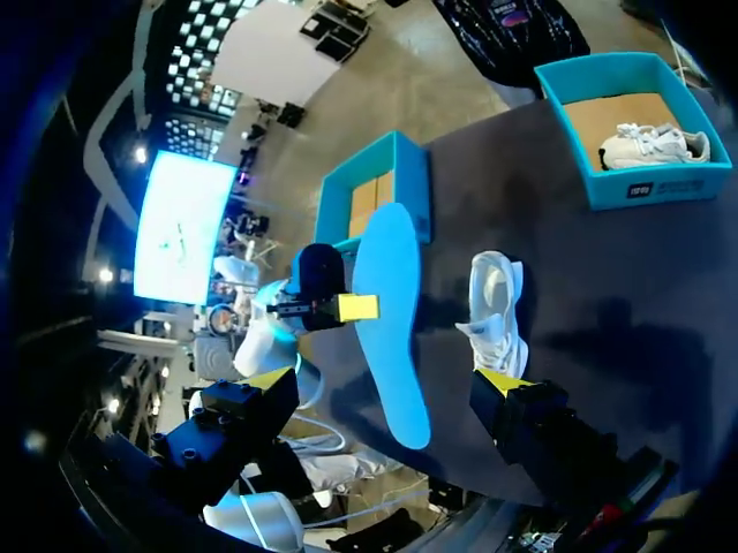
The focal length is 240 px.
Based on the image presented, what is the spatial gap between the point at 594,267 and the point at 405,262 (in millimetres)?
391

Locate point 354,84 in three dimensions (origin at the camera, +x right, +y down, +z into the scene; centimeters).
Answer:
(-47.8, -311.2, 284.0)

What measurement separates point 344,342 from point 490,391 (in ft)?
2.574

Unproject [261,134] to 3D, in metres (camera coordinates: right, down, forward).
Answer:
(-3.282, -3.954, 4.930)

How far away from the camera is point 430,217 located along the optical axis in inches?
24.65

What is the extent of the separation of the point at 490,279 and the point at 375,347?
320mm

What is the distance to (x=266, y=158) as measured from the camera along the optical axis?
549.0cm

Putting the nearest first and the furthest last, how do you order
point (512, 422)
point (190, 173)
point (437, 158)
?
point (512, 422) → point (437, 158) → point (190, 173)

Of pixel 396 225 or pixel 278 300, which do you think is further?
pixel 278 300

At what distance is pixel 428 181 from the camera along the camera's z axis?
641mm

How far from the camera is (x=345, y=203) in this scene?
34.50 inches

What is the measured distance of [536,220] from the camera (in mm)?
421

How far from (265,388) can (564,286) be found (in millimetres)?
486

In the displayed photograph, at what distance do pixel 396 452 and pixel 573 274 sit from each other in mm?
659

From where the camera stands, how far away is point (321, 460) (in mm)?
1018

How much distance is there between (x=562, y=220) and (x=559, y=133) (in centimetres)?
22.5

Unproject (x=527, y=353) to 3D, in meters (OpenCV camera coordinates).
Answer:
(0.276, 0.136, 0.400)

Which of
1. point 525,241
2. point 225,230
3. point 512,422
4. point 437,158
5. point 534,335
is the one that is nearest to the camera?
point 512,422

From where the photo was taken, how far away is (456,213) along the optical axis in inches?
22.47

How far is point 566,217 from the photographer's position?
0.372 m

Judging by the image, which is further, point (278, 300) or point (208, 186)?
point (208, 186)

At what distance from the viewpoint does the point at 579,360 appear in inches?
12.90

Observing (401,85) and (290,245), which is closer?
(401,85)
